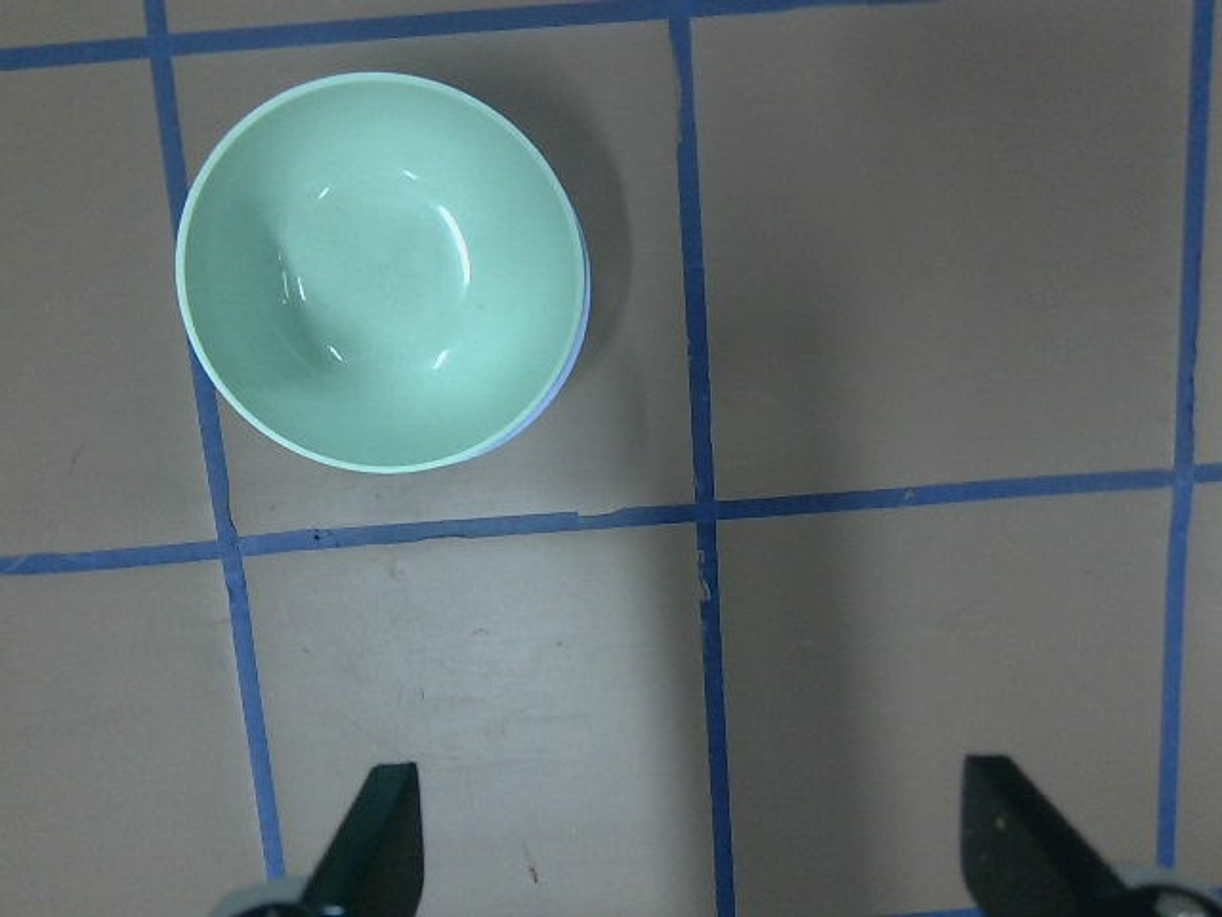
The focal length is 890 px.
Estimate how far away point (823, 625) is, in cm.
46.5
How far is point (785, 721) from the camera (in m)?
0.47
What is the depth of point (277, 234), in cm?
38.8
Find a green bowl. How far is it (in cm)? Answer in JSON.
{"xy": [384, 266], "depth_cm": 41.2}
